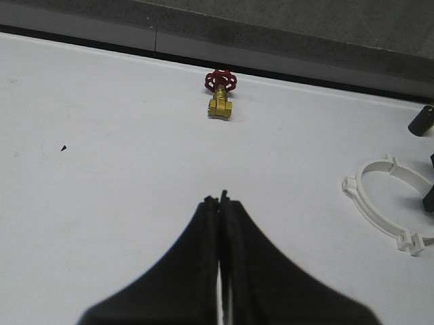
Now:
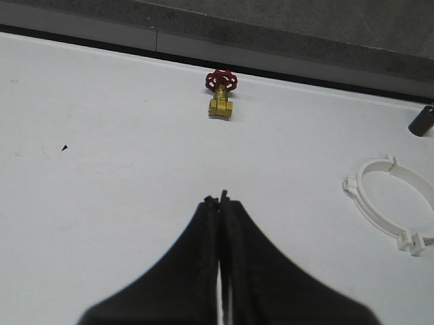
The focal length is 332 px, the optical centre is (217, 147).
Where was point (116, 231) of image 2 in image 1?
[116, 232]
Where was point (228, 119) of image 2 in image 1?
[227, 119]
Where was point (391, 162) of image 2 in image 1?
[391, 162]
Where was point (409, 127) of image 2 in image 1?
[408, 127]
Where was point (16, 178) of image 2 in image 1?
[15, 179]
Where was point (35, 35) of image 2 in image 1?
[34, 35]
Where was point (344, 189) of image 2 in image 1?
[344, 190]
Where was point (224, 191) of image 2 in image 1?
[224, 191]
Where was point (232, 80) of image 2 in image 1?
[232, 80]
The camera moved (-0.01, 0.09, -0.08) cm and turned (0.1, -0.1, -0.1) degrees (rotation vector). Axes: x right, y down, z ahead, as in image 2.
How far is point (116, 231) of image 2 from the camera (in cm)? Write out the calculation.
Match in image 1: (116, 232)
Lens distortion: small
With the camera's turn undone = (116, 232) rotated by (-0.1, 0.1, 0.1) degrees = (116, 232)
Disparity in y = 232 − 231 = 1 px, too small to triangulate
Estimated depth ≈ 35.6 cm
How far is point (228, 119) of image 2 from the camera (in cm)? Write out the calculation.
Match in image 1: (227, 119)
Lens distortion: small
With the camera's turn undone = (227, 119) rotated by (-0.1, 0.1, 0.1) degrees = (228, 120)
Disparity in y = 120 − 119 = 1 px, too small to triangulate
Estimated depth ≈ 51.2 cm
